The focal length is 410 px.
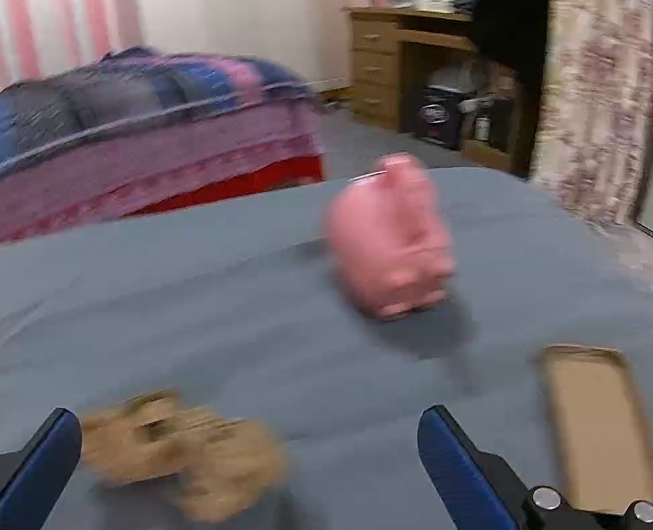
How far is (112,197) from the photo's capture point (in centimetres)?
94.2

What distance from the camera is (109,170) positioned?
0.907m

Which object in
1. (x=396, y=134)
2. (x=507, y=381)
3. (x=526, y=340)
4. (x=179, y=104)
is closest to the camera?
(x=507, y=381)

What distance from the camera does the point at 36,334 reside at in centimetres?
23.3

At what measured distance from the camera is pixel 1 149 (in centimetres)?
73.5

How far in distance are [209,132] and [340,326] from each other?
0.934 meters

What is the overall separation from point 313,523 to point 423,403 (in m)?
0.088

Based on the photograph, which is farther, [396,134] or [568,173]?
[396,134]

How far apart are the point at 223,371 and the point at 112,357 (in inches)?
2.82

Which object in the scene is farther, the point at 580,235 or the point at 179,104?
the point at 179,104

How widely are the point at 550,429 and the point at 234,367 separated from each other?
18.7cm

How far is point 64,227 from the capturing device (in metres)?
0.882

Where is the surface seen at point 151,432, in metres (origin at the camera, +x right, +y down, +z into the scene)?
(-0.072, 0.071, 0.154)

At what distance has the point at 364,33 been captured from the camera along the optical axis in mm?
2153

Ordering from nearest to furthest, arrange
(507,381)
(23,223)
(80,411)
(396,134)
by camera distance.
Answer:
1. (80,411)
2. (507,381)
3. (23,223)
4. (396,134)

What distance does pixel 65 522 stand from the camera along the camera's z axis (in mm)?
137

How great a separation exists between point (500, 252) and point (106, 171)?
919mm

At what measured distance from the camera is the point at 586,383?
21.8 centimetres

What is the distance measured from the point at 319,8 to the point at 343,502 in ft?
10.207

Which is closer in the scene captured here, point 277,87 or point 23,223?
point 23,223

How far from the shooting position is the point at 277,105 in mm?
1137

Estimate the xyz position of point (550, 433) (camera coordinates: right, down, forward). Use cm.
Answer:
(13.0, 8.8, 19.3)

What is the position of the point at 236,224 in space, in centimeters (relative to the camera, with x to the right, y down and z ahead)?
(-7.7, -3.5, 34.8)
